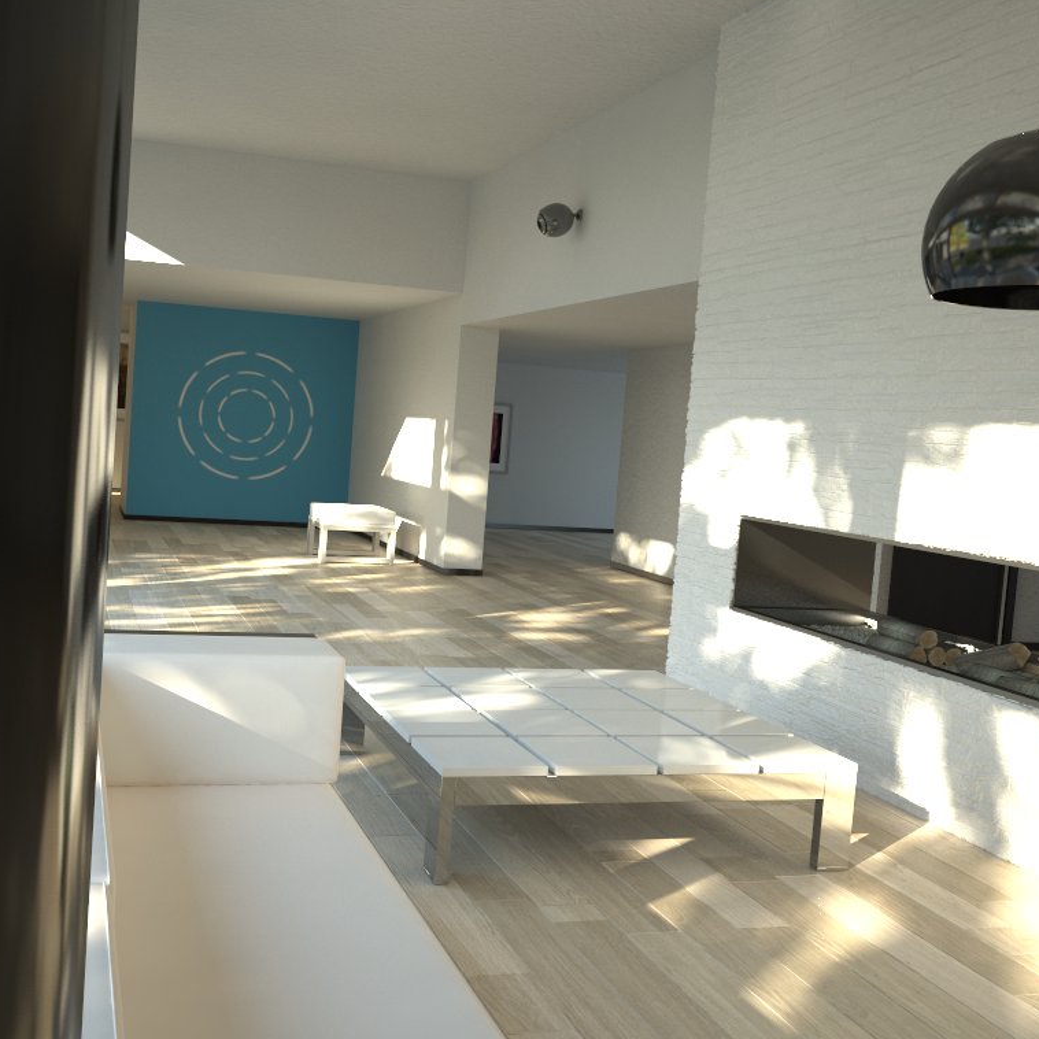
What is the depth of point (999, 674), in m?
3.957
